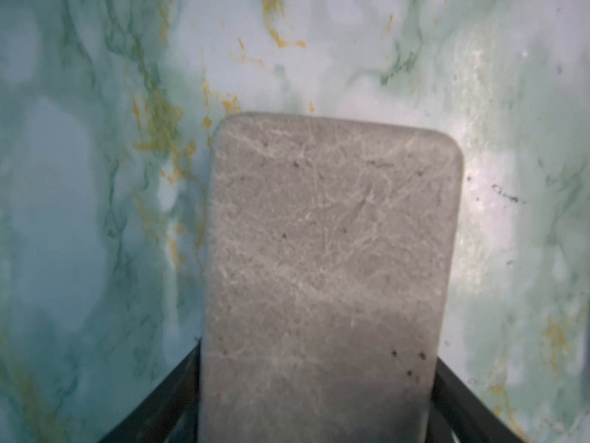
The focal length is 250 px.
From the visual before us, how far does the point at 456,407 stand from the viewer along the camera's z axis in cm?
7.3

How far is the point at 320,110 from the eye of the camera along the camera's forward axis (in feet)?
0.294

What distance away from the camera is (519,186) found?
3.55 inches

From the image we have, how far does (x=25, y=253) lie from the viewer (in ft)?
0.342

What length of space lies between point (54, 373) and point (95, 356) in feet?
0.063

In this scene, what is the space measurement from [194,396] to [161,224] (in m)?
0.058

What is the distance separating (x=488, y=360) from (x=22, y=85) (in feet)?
0.679

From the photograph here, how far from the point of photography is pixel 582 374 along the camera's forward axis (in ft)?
0.330

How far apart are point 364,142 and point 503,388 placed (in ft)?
0.384

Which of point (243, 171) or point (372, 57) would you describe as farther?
point (372, 57)

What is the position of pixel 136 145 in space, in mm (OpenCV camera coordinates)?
(-60, -27, 96)

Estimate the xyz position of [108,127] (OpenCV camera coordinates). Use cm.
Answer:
(-7.0, -3.3, 9.5)

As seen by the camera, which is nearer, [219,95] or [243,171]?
[243,171]

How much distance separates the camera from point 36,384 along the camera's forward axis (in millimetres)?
113

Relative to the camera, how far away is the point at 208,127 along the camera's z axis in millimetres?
93

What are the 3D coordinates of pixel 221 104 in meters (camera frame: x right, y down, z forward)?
(-0.027, -0.041, 0.092)

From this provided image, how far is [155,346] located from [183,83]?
0.324 feet

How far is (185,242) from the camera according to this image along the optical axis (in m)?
0.101

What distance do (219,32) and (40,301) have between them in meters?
0.122

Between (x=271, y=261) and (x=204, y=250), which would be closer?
(x=271, y=261)

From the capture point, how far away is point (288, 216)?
6.5cm
